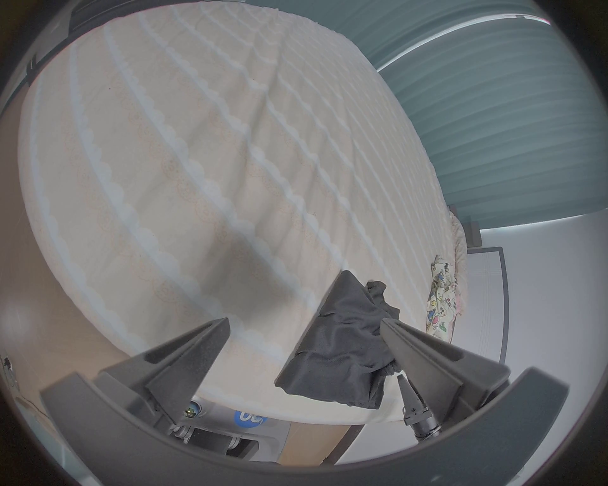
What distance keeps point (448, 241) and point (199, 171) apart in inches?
49.10

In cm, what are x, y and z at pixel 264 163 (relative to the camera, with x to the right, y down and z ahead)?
(-4.6, -9.5, 18.0)

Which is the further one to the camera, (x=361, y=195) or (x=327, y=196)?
(x=361, y=195)

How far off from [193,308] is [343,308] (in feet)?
0.581

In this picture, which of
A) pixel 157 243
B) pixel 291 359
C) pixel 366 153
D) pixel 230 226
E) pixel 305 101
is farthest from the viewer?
pixel 366 153

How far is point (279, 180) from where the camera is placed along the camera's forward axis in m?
0.191

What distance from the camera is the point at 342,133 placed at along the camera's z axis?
0.930ft

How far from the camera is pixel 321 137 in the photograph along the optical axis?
0.807 ft

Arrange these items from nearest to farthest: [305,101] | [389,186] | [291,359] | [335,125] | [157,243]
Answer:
[157,243] → [291,359] → [305,101] → [335,125] → [389,186]

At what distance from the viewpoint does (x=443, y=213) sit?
85.5cm

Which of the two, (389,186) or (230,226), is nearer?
(230,226)

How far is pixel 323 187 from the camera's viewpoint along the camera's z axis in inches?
9.17

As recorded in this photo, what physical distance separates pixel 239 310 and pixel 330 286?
4.87 inches

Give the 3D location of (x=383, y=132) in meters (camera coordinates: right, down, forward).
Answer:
(0.248, -0.348, 0.423)

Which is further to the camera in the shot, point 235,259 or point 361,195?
point 361,195

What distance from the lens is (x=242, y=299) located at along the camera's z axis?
152mm

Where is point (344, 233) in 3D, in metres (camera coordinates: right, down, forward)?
(0.062, -0.016, 0.249)

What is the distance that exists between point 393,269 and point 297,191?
277mm

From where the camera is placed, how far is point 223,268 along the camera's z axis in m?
0.145

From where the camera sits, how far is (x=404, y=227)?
0.400 meters

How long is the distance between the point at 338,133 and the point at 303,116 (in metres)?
0.083

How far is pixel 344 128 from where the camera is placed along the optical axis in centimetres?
29.0

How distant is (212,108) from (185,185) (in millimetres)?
106
